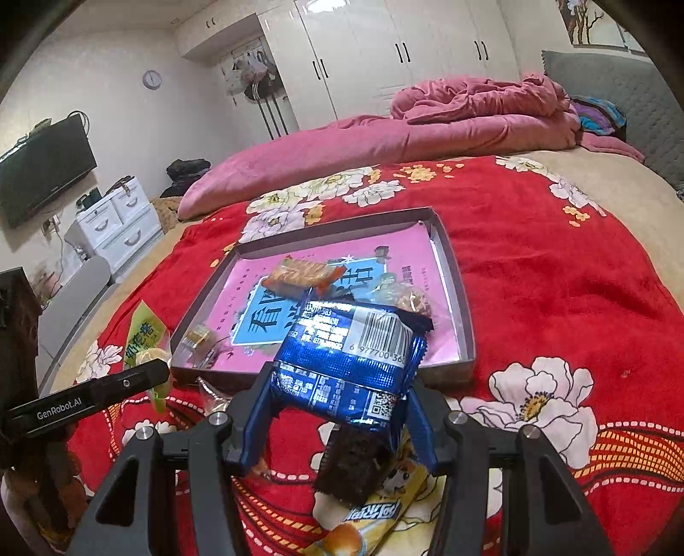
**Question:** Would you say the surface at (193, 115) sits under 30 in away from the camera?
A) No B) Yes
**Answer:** A

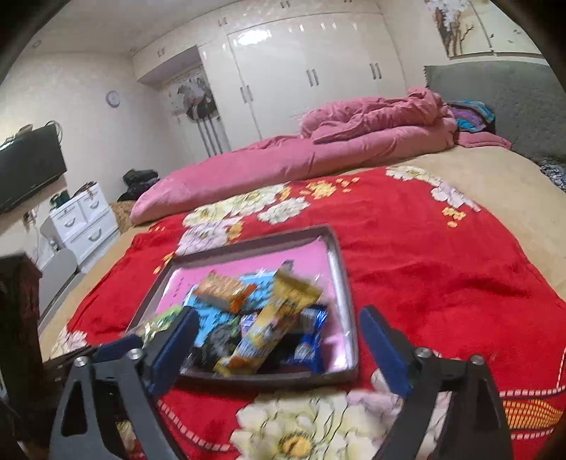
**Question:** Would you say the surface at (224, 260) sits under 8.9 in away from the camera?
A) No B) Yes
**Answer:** A

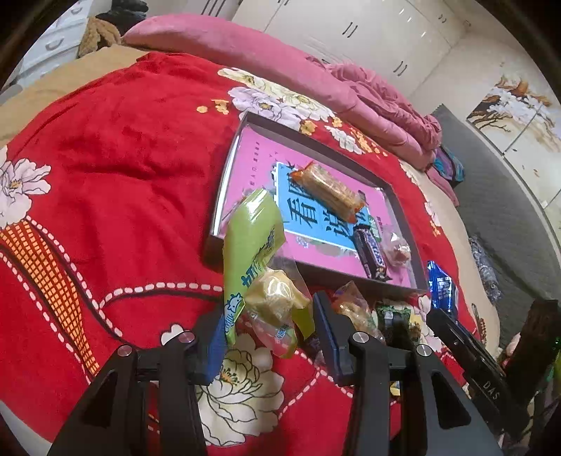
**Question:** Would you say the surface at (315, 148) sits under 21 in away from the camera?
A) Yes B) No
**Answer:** A

